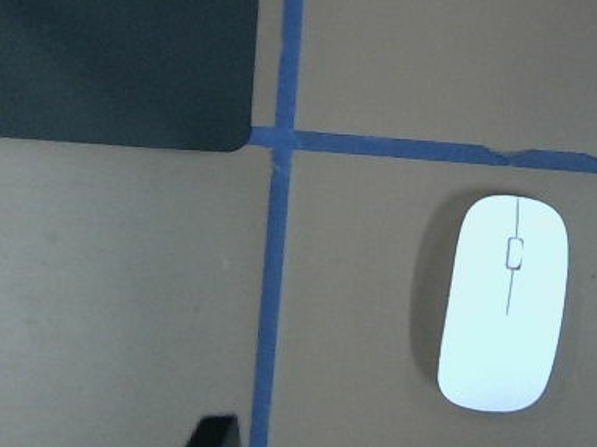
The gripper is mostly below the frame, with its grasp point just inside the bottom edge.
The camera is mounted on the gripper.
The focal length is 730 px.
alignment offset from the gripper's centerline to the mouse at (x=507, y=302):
right by 3.9cm and down by 3.2cm
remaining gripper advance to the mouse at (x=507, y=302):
19.9cm
